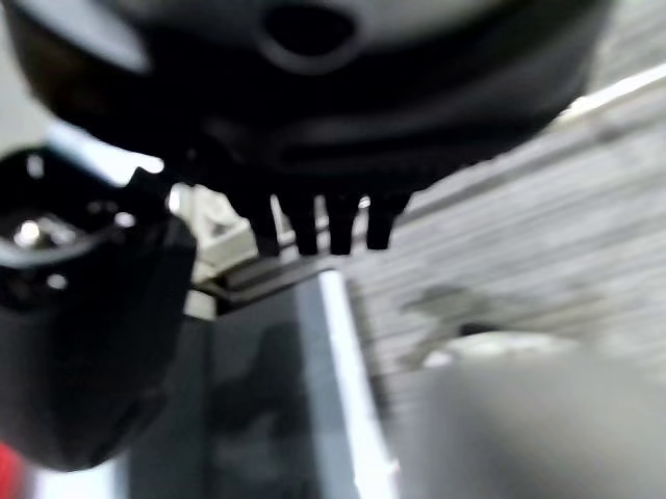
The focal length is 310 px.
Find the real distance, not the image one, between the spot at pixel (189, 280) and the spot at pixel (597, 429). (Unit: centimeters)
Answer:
21.6 cm
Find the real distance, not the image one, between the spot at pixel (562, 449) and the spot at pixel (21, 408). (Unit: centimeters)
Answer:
22.4 cm
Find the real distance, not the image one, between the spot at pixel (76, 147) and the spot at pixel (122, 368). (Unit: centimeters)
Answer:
5.3 cm
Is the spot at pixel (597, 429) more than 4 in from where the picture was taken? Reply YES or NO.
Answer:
YES
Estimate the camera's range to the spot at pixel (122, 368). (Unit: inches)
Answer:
2.6 in
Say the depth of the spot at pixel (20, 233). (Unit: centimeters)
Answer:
6.0 cm
